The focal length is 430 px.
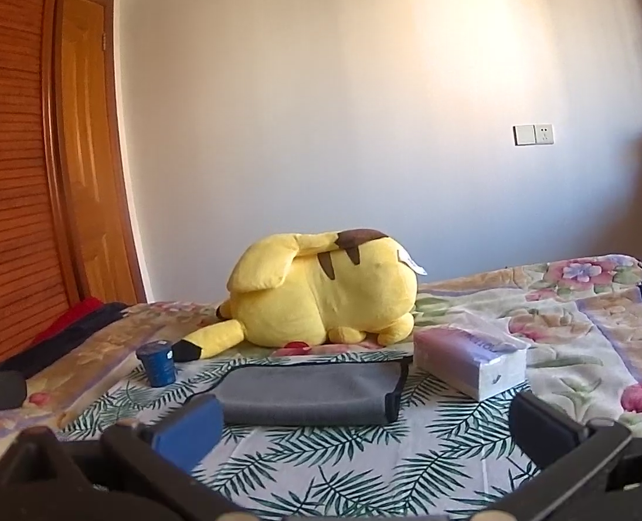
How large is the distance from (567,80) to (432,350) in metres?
1.523

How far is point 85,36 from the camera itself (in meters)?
1.688

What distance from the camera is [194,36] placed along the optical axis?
5.968 ft

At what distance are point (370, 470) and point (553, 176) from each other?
1.580m

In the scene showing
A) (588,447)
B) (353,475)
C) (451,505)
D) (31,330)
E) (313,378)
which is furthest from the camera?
(31,330)

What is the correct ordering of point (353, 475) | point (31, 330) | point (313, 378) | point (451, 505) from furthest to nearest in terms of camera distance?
point (31, 330) > point (313, 378) > point (353, 475) > point (451, 505)

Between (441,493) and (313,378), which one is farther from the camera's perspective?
(313,378)

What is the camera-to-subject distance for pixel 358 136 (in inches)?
68.65

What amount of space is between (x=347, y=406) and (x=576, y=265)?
0.774 metres

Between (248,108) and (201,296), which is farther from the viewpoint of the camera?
(201,296)

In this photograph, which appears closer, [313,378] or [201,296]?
[313,378]

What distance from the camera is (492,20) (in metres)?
1.512

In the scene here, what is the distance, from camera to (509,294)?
909 mm

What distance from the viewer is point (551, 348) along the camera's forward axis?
62.3 cm

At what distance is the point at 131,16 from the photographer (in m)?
1.877

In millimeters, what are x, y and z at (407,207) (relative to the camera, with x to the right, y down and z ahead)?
(353, -222, 1753)

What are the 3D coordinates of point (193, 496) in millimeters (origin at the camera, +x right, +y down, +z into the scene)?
(-22, 38, 62)

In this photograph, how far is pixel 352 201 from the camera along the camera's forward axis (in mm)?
1803

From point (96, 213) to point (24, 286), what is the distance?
1008mm

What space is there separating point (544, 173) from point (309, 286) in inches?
49.53

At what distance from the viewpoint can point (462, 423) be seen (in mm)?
450

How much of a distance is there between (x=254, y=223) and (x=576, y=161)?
1.412 m

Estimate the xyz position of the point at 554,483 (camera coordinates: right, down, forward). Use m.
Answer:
(0.039, 0.038, 0.059)
